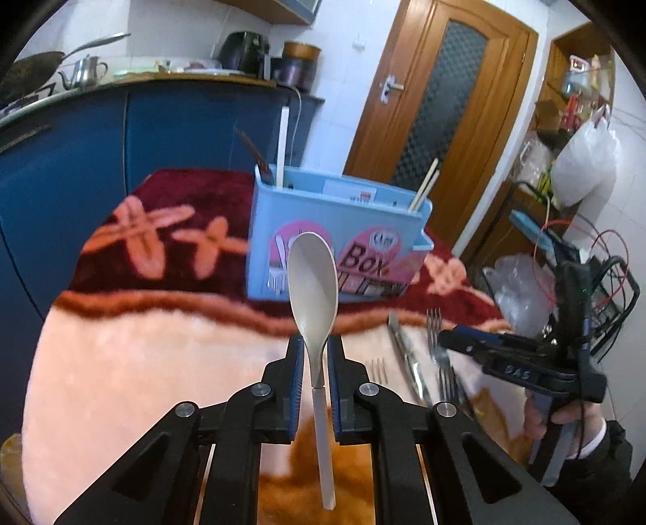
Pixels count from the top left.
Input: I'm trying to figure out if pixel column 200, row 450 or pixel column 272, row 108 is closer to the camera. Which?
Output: pixel column 200, row 450
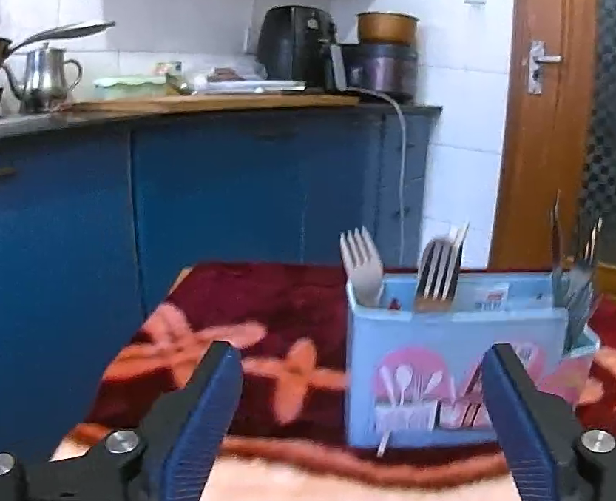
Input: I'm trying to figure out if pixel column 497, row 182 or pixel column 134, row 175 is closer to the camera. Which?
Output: pixel column 134, row 175
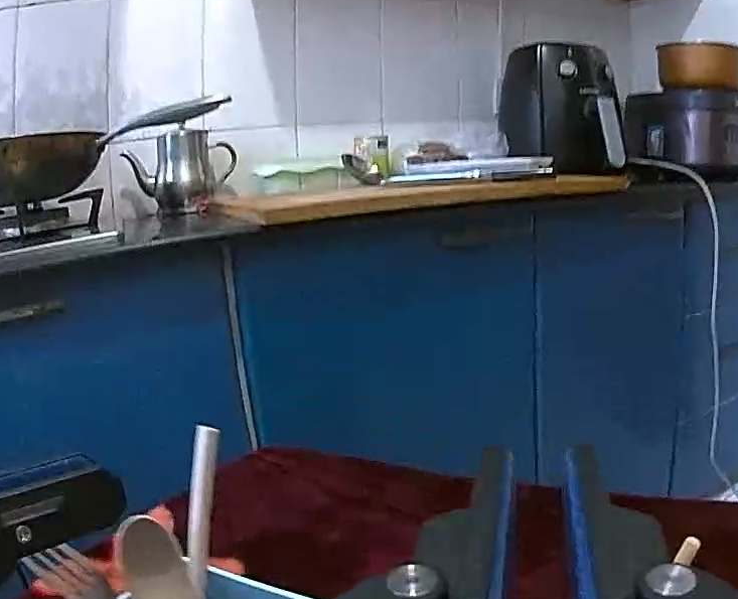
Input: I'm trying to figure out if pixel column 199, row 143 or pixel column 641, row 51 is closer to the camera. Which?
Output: pixel column 199, row 143
